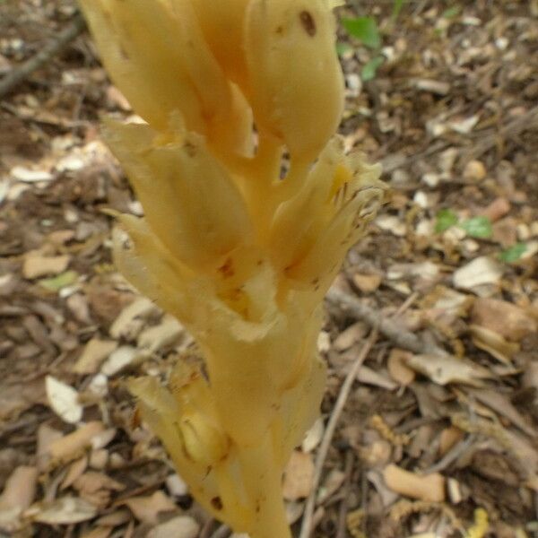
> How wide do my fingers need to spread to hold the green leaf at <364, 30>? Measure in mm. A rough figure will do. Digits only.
12
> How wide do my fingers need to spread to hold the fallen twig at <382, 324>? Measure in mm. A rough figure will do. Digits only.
6
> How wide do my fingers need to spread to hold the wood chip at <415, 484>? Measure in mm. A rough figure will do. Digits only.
7
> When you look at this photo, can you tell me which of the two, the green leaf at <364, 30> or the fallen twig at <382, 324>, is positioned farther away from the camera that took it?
green leaf
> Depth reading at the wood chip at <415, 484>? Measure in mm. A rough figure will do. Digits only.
281
